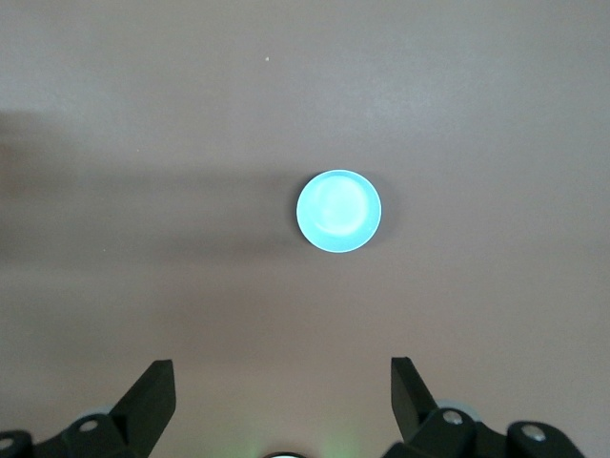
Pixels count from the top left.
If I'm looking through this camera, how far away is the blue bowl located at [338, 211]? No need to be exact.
The blue bowl located at [338, 211] sits 566 millimeters from the camera.
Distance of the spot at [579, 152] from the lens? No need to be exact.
In this image, the depth of the spot at [579, 152] is roughly 532 millimeters.
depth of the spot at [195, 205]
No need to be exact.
From the lens, the spot at [195, 205] is about 581 millimeters away.
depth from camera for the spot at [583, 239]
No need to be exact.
Along the camera's viewing axis, the spot at [583, 239] is 563 millimeters out.
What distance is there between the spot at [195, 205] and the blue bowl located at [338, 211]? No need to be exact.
The distance of the spot at [195, 205] from the blue bowl located at [338, 211] is about 224 millimeters.
